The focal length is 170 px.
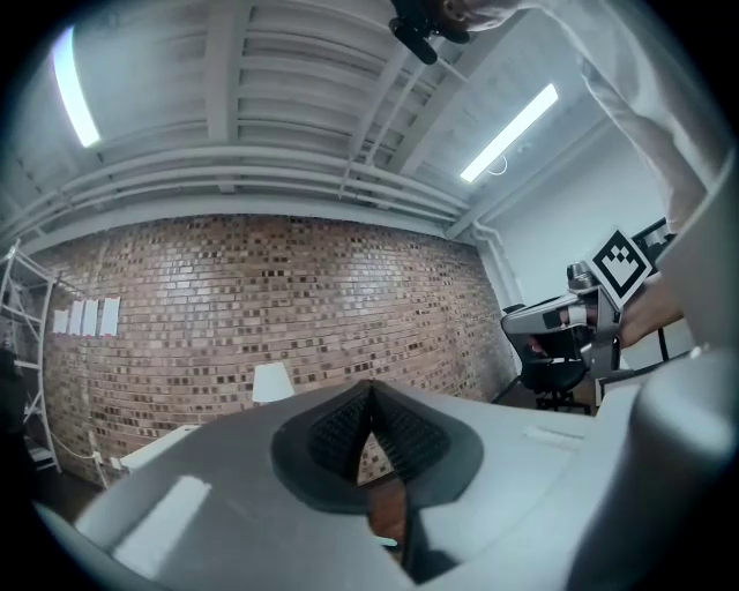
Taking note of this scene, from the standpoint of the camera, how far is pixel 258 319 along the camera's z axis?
1.075m

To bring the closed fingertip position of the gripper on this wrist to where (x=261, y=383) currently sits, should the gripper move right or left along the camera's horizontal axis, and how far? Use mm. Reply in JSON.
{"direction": "left", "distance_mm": 522}

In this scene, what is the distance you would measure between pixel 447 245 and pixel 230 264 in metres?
2.597

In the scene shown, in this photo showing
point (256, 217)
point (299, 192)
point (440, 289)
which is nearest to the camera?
point (256, 217)

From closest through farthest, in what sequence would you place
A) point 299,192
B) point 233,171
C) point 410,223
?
point 233,171, point 299,192, point 410,223

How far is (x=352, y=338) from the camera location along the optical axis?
1.311 meters

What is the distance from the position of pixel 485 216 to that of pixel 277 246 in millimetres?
2585

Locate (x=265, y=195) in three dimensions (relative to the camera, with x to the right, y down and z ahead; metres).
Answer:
(-1.008, -0.971, 1.416)

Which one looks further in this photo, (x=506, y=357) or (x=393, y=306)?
(x=506, y=357)

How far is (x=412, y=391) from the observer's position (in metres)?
0.090

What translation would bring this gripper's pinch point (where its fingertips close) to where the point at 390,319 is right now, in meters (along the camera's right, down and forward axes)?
(0.191, 0.162, 1.403)

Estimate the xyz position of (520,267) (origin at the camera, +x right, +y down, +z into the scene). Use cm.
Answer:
(218.2, -39.8, 201.7)

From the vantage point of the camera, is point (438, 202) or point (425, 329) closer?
point (425, 329)

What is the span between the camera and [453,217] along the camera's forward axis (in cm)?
227.0

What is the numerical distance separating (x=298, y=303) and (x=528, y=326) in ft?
4.212

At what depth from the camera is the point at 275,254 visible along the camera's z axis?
4.210ft

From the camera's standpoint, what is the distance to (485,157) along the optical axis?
3.621 feet

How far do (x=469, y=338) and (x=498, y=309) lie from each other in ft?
3.537

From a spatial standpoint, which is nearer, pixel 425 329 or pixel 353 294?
pixel 353 294

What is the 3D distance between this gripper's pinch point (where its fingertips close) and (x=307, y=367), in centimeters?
116.8

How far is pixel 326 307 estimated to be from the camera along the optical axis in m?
1.313

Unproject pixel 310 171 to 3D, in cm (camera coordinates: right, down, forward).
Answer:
(-48.8, -103.7, 123.8)

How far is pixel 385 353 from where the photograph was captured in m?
1.375

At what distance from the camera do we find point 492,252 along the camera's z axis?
91.73 inches

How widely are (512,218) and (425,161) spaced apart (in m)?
1.571

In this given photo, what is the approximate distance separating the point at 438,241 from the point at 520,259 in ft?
4.131

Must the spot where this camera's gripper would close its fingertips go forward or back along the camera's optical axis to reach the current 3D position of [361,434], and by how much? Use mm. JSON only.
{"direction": "back", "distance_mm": 18}
